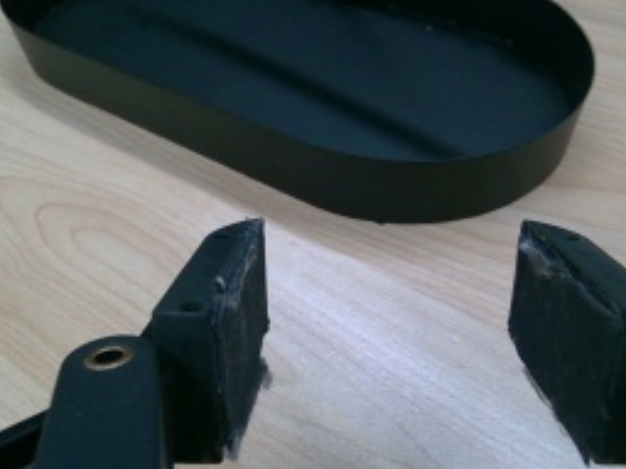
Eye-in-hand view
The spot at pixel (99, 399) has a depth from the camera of 6.2 cm.
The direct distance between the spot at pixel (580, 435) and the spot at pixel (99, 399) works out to 6.8 cm.
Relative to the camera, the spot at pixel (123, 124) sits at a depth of 24.4 cm.
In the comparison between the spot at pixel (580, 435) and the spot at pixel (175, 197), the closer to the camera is the spot at pixel (580, 435).
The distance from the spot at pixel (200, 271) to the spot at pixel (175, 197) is 13.2 cm.
